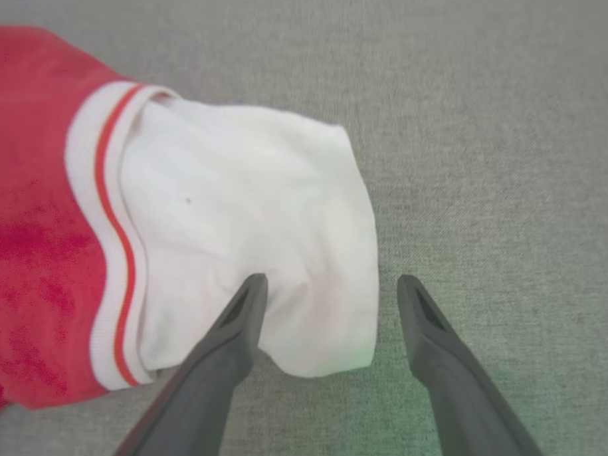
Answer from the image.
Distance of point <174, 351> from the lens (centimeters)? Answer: Looks like 11.3 cm.
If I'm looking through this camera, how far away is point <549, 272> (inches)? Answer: Maybe 5.0 in.
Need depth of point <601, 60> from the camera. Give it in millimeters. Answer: I'd say 169 mm.
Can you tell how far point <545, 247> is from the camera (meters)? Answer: Around 0.131 m.
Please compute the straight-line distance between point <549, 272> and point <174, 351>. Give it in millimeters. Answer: About 146 mm.
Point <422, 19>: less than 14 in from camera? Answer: yes
